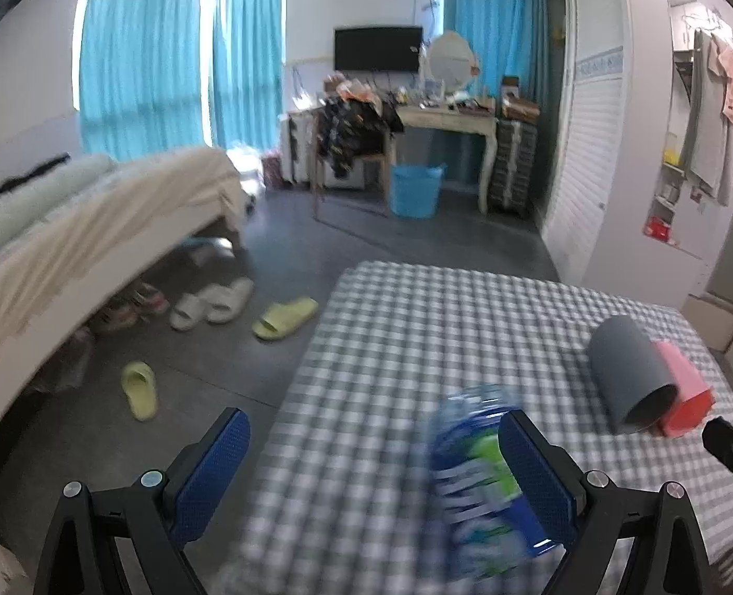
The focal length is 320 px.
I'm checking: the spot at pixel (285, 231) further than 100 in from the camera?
no

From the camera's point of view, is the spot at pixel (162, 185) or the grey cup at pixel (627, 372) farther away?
the spot at pixel (162, 185)

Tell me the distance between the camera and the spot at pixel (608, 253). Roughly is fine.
39 in

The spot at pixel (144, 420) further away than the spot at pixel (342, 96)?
no

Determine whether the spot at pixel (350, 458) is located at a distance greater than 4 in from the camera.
yes

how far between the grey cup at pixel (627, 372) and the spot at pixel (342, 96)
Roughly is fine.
66 in

